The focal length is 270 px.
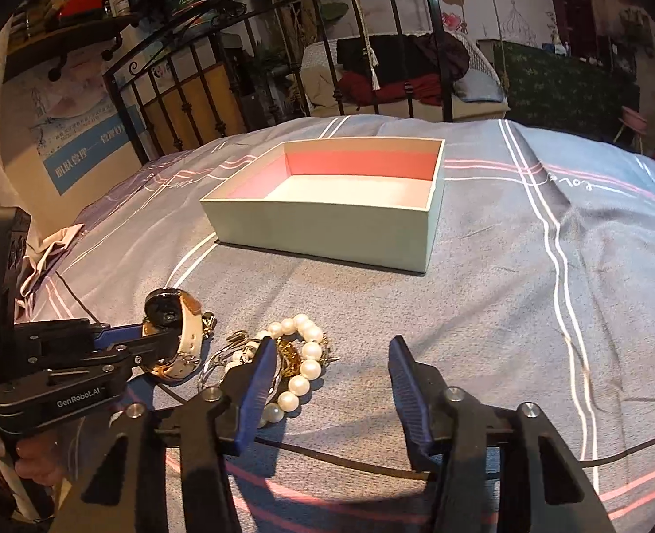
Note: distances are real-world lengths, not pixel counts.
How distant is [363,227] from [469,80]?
1495 millimetres

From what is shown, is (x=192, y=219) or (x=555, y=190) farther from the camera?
(x=192, y=219)

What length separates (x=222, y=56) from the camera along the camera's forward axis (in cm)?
68.7

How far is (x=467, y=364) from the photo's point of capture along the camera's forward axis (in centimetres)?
11.6

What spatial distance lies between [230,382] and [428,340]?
101 mm

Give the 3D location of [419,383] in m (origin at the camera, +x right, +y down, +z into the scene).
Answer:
(0.030, 0.038, 0.079)

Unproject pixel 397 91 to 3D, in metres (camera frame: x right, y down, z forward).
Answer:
(0.342, -0.862, 1.115)

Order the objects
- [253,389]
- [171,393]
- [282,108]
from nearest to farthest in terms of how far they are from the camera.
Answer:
[253,389] → [171,393] → [282,108]

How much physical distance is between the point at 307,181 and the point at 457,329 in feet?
0.838

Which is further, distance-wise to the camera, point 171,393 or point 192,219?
point 192,219

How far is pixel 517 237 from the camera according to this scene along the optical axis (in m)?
0.174

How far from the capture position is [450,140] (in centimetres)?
33.7

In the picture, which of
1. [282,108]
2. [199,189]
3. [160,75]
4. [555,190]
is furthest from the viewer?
[282,108]

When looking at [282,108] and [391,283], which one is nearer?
[391,283]

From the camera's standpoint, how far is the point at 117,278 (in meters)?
0.250

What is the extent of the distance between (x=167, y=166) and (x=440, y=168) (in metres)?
0.721

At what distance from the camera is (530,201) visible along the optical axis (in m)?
0.210

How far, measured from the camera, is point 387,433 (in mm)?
100

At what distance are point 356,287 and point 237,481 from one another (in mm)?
135

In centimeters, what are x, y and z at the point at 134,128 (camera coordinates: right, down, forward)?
(-87.8, -62.8, 89.3)

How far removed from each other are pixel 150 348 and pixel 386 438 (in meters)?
0.133

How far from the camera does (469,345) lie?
12.3 centimetres

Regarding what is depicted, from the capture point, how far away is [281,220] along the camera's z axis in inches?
7.89
